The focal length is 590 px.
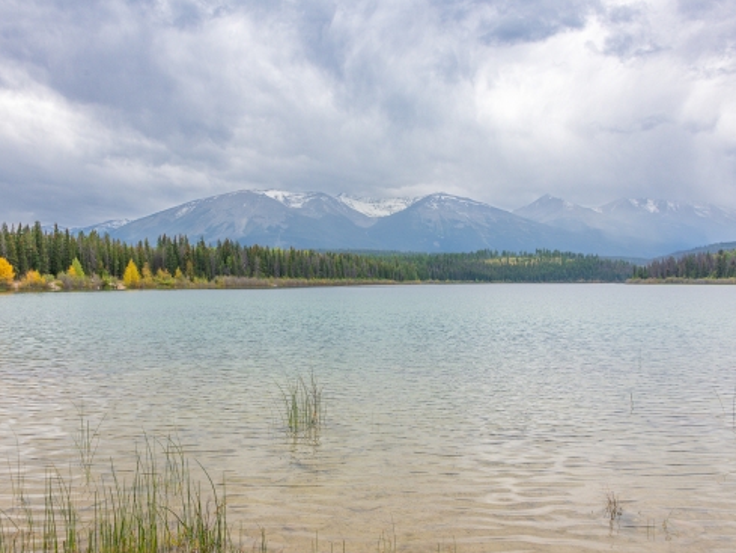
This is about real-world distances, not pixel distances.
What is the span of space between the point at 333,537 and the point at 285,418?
9.18 metres

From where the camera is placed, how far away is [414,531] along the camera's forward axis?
34.1 feet

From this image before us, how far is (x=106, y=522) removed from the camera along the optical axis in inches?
378

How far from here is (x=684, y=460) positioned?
1488cm

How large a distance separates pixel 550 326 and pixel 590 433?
135 ft

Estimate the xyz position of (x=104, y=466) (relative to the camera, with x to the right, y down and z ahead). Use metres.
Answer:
(-6.35, 4.58, 13.85)

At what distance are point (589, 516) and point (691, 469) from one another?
4590mm

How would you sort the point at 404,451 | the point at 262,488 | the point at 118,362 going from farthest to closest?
the point at 118,362, the point at 404,451, the point at 262,488

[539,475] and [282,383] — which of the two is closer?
[539,475]

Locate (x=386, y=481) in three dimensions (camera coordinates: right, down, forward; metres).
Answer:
(0.40, 4.59, 13.14)

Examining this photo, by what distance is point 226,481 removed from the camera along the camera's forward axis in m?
12.9

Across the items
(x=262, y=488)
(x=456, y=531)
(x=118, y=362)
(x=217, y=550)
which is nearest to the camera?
(x=217, y=550)

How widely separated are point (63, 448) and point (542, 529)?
482 inches

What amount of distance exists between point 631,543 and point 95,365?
27877 millimetres

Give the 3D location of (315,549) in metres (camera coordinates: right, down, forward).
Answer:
(-0.87, 4.50, 9.61)

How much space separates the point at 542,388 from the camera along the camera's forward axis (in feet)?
82.4

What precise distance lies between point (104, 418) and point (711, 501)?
1689cm

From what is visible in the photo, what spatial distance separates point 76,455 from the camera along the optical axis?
14702 mm

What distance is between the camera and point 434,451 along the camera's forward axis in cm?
1562

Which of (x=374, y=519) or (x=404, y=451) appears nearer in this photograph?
(x=374, y=519)

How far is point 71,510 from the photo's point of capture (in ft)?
35.3

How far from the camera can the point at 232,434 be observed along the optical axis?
55.5 feet

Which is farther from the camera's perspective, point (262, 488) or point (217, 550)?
point (262, 488)
